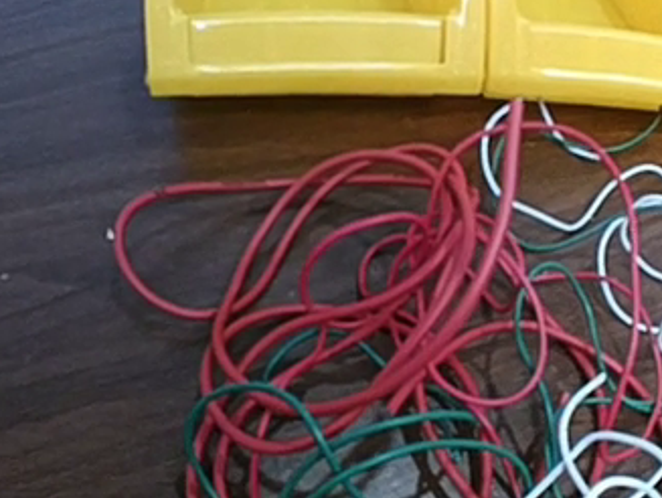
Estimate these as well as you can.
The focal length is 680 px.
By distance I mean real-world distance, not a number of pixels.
The estimated distance from point (254, 122) to point (341, 444) is 5in.
The estimated distance from point (575, 71) to point (49, 387) is 8in.
The estimated distance from point (577, 243) to point (634, 432) is 3in.
The depth of point (341, 444) is 7in.
Of point (575, 71) and point (49, 387), the lower depth value goes to point (49, 387).
As for point (634, 432) and point (577, 243), the farther away is point (577, 243).
Seen from the camera, point (254, 122) lies at a depth of 10in.
In this image, the depth of point (250, 65) is roughly 9in.
